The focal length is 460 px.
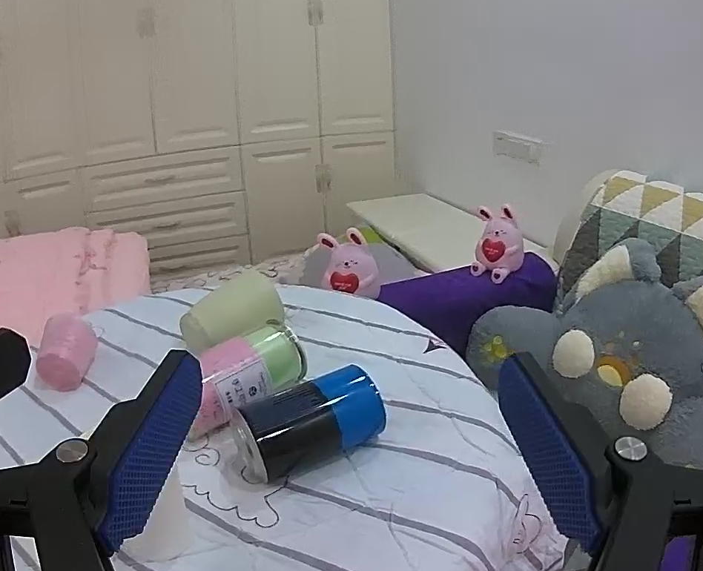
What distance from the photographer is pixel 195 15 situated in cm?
172.0

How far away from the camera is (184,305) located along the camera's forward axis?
613 millimetres

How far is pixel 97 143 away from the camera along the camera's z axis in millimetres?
1787

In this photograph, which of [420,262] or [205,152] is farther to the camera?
[205,152]

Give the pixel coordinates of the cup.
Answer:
(167, 517)

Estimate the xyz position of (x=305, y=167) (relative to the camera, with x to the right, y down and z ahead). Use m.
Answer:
(-0.223, -0.572, 2.181)

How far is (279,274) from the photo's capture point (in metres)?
1.748

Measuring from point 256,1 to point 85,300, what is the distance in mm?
1551

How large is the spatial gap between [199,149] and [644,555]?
216.4cm

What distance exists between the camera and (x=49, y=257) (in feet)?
4.110

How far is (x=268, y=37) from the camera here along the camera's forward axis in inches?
73.66

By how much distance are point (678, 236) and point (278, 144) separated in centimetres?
178.2

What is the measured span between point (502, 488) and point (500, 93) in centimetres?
145.0

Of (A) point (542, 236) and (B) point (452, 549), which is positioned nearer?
(B) point (452, 549)

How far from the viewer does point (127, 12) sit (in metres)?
1.601

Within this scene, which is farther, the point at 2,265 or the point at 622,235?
the point at 2,265

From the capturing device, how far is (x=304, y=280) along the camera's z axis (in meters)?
1.532

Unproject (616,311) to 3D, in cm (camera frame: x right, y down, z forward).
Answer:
(48.0, 5.8, 73.3)
